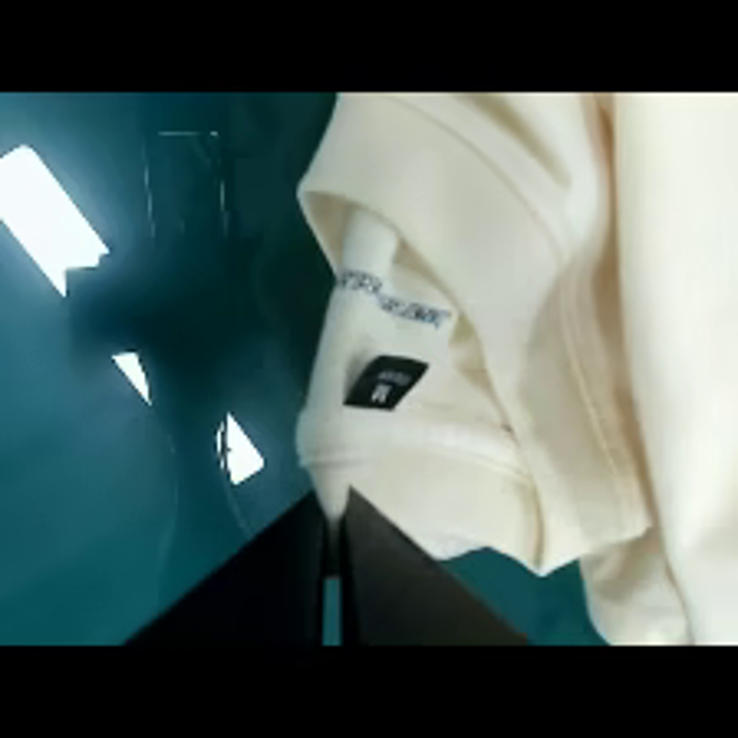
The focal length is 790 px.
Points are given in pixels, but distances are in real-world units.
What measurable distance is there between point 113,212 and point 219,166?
0.027 m

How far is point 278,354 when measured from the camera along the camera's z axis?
20.6 cm

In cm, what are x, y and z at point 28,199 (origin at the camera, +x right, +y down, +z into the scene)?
(-7.4, -4.3, 18.5)

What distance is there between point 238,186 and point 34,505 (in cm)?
9.9

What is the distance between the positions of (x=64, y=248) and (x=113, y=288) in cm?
1.5

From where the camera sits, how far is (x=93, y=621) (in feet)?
0.726

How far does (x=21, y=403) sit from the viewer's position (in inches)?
7.85

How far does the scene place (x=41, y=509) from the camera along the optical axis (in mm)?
209

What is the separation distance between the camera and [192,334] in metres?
0.201

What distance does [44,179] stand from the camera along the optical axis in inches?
7.26

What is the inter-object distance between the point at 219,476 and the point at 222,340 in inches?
1.50

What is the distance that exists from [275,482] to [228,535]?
0.020 m

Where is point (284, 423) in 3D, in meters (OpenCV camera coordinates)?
(-0.016, 0.011, 0.213)

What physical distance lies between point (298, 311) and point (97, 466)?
2.63 inches

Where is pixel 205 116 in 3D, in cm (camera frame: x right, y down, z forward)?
(-3.2, -6.2, 18.6)

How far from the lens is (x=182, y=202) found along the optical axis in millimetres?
191

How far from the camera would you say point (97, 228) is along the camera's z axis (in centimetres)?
19.0

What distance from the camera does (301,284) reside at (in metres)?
0.201
